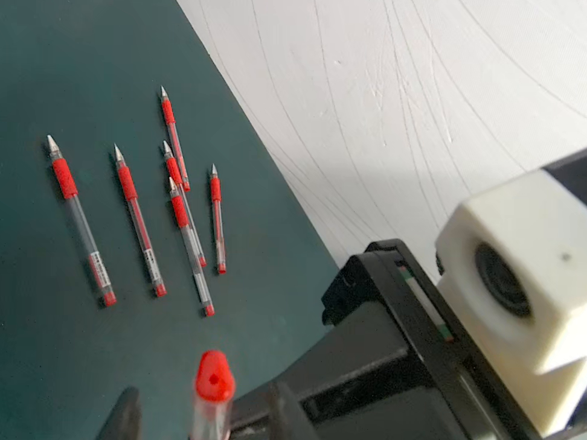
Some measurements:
How far is pixel 1,73 from where the picture was taken (inches)? 11
How much is the distance from pixel 67,216 to pixel 1,73 (inches)? 5
Ranking pixel 432,123 and pixel 218,320 by distance from the camera, which comes out farther? pixel 432,123
I'd like the distance from the camera to pixel 142,165. Use inches. 15
what depth is pixel 67,216 at
Use inches. 11
What's the range from the camera to pixel 392,95 (inches)? 25
How far does pixel 553,197 lie from the point of view of this shot (inches)? 5
